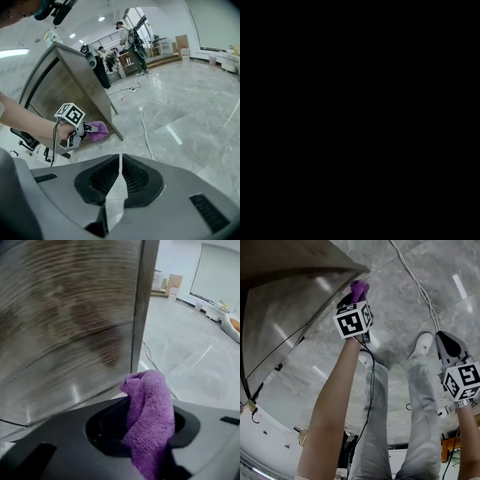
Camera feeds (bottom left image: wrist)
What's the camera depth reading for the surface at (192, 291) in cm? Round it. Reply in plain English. Looking through the camera, the surface at (192, 291) is about 149 cm away.
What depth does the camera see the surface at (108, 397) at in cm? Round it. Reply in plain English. The distance between the lens and the surface at (108, 397) is 24 cm.
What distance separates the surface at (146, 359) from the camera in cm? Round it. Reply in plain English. Relative to the camera, the surface at (146, 359) sits at a depth of 51 cm.
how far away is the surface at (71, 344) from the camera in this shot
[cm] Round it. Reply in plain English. Along the camera's viewing axis, the surface at (71, 344) is 8 cm out.
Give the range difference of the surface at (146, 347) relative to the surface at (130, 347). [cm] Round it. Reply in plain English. Relative to the surface at (130, 347), the surface at (146, 347) is further back by 45 cm.
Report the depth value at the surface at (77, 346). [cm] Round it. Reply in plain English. From where the picture was taken, the surface at (77, 346) is about 9 cm away.
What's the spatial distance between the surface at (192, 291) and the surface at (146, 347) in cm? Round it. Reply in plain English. The vector from the surface at (192, 291) to the surface at (146, 347) has a length of 330 cm.
